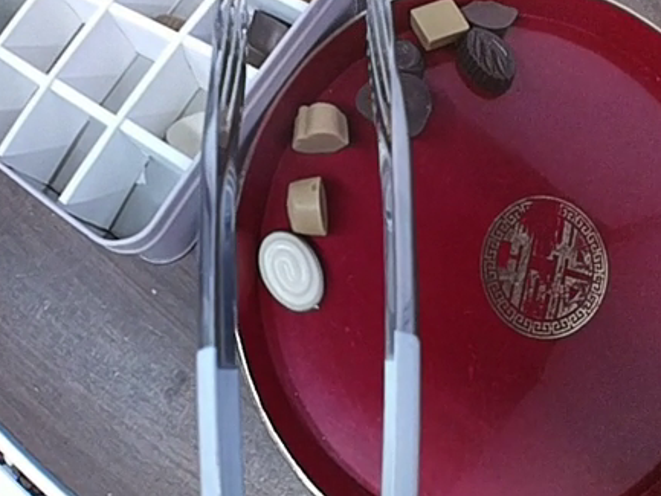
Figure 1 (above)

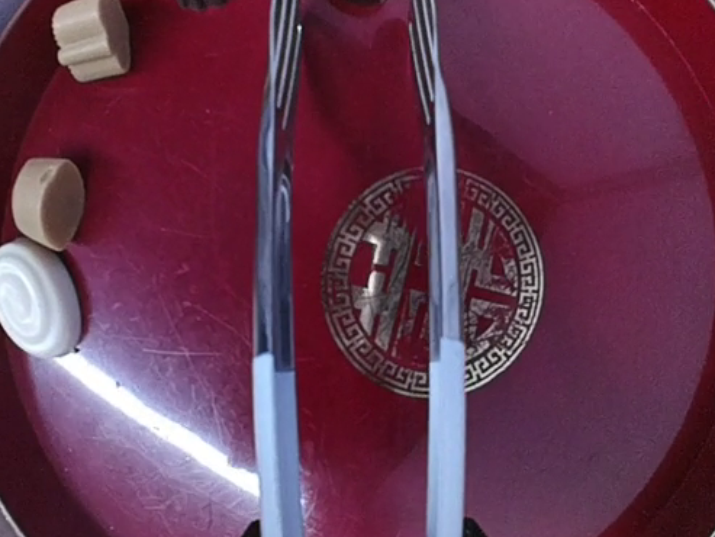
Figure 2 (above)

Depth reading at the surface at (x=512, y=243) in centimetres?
14.7

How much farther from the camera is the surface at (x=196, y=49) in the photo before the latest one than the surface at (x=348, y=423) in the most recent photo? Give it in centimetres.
6.5

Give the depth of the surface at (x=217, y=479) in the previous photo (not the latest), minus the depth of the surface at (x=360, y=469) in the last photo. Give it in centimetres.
-7.1

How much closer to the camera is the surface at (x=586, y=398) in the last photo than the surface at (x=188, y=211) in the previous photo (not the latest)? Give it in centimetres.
6.5

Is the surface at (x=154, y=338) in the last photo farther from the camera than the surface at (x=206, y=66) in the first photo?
No.

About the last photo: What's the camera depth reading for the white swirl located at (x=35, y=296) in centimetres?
12.0

